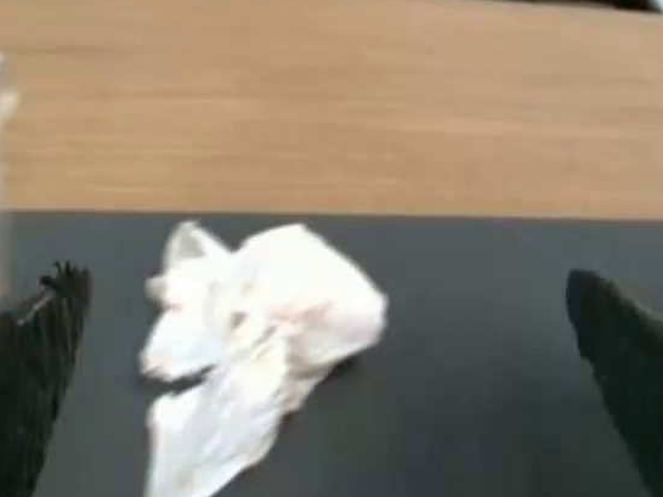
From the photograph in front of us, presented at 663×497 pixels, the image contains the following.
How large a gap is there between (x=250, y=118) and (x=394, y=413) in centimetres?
17.6

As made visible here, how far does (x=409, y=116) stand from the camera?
0.383 meters

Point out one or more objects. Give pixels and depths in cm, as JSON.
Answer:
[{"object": "tissue", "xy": [253, 335], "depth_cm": 21.4}]

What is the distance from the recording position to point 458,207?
1.073 feet

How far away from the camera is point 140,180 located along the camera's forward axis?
11.70 inches

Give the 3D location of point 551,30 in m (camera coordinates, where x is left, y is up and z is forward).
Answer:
(-0.183, 0.136, 0.513)

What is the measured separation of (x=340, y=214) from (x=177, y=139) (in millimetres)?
97

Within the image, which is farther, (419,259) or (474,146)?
(474,146)

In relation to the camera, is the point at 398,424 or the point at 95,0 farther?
the point at 95,0

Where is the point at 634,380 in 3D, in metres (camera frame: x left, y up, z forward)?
(-0.055, -0.018, 0.111)

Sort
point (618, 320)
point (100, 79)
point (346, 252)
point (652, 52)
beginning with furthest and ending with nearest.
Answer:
point (652, 52)
point (100, 79)
point (346, 252)
point (618, 320)

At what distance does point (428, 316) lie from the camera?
0.268 metres

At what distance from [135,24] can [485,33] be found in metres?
0.270

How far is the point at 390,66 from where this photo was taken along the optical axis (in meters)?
0.422

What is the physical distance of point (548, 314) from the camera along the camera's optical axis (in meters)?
0.283

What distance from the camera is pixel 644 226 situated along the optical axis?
0.345 m

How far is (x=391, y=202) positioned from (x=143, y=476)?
175 millimetres

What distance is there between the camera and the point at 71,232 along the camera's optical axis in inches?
10.31
